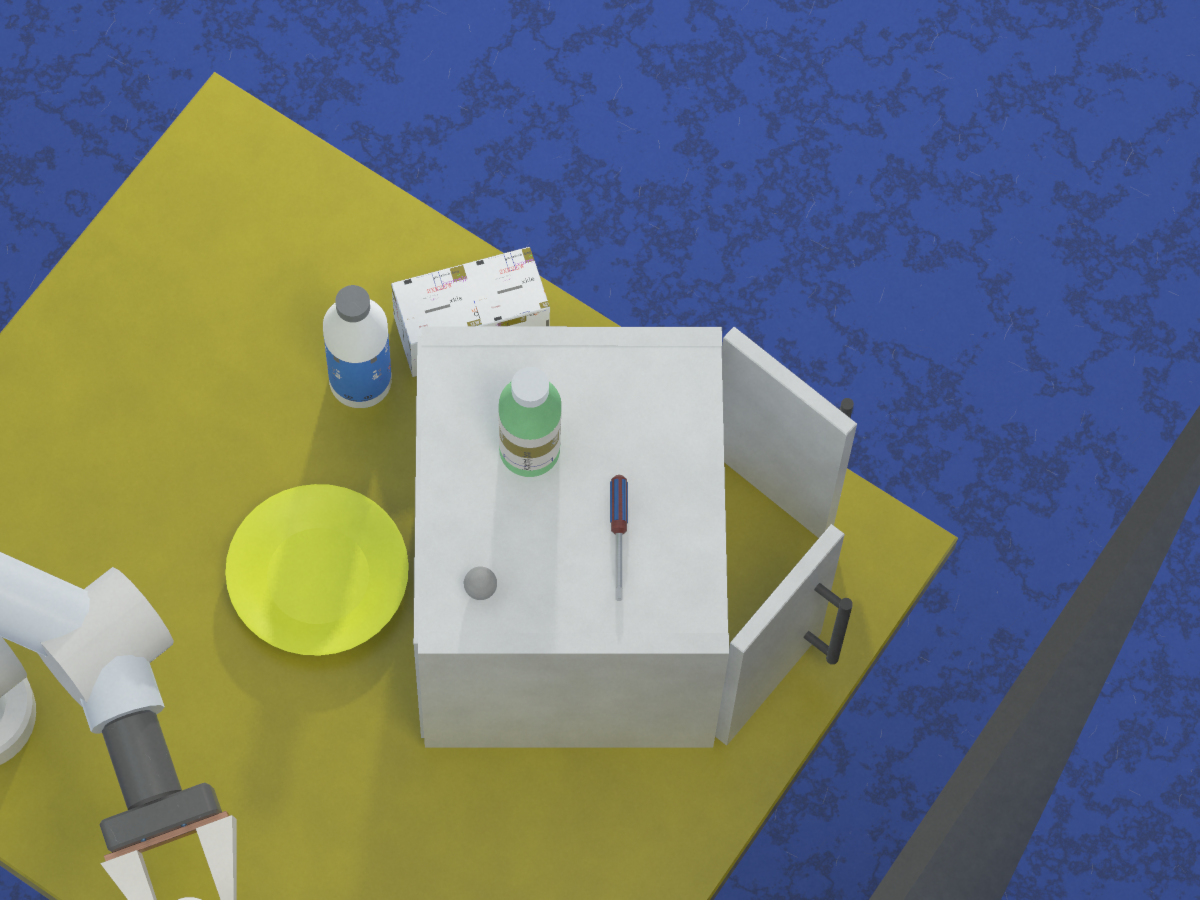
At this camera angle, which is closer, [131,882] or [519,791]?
[131,882]

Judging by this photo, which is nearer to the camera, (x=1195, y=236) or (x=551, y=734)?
(x=551, y=734)

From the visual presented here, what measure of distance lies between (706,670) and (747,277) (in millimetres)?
1424

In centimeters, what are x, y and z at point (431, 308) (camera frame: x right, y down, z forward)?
(-15.2, -12.7, 321.8)

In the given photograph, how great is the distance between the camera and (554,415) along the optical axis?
2.88m

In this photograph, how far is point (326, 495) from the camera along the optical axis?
10.522ft

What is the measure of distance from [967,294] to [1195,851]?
2.400 ft

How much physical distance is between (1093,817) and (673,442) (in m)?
1.27

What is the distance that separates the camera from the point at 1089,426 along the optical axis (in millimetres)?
4252

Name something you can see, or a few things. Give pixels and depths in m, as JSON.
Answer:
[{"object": "bottle", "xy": [357, 349], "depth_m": 3.144}, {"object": "screwdriver", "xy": [619, 524], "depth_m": 2.936}]

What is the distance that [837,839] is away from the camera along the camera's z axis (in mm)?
4052

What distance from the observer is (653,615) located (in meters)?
2.92

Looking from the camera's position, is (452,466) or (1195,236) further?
(1195,236)

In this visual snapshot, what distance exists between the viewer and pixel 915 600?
3203mm

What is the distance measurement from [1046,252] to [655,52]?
21.44 inches

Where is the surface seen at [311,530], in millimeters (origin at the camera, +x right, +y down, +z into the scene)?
(-259, 72, 3209)

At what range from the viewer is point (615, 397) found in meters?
3.00

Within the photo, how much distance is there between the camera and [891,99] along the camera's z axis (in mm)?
4413
